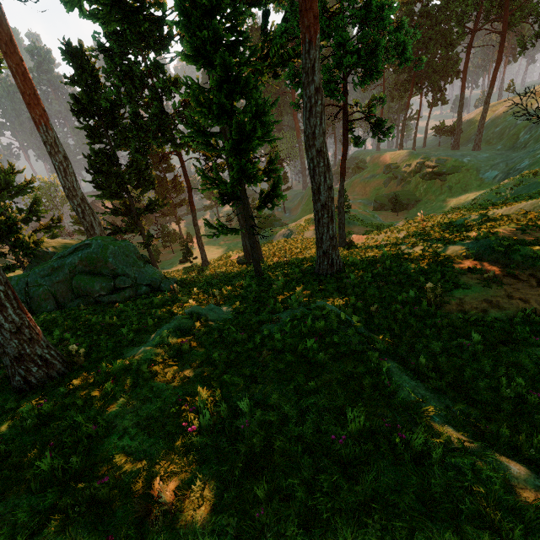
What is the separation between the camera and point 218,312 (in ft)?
31.6

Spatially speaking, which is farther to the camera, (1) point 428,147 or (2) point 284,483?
(1) point 428,147

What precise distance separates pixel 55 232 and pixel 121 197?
834 cm

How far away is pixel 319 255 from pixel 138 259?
1233 cm

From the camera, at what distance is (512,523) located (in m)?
2.58

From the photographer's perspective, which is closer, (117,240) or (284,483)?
(284,483)

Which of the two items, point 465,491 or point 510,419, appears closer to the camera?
point 465,491

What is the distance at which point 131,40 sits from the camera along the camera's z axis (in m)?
23.4

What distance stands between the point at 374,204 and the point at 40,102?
1813 inches

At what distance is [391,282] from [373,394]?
22.9ft

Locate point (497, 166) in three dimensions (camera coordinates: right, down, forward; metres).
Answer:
(31.82, -14.46, 37.78)

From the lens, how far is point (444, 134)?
57.8m

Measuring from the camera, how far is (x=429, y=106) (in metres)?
56.6

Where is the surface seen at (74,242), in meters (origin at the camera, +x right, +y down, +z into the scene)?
(-18.65, -2.62, 25.78)

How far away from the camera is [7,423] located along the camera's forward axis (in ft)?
17.0

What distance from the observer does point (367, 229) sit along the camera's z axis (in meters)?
31.7

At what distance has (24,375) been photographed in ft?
20.2

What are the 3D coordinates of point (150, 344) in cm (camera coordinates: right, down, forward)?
(-320, 200, 724)

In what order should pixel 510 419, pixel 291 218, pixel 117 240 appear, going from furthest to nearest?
pixel 291 218, pixel 117 240, pixel 510 419

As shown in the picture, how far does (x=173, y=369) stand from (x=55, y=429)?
2109 millimetres

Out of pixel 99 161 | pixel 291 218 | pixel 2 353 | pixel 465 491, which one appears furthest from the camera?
pixel 291 218

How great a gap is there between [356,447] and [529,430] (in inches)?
119

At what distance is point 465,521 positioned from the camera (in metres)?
2.57
